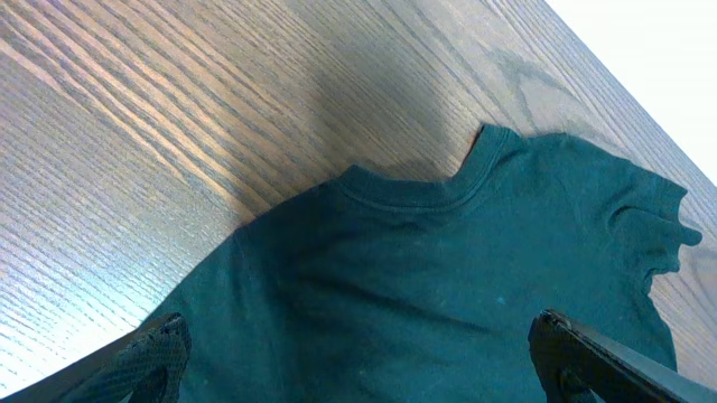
How far is the sleeve at pixel 625,199 laterally from where the fingertips are? Right 0.265m
Would a 0.051m advance of the TCP along its approach vector fall short of the fabric at pixel 364,300? Yes
How far is the sleeve at pixel 625,199 beyond where the jaws currently end, along the gripper axis? 0.256m
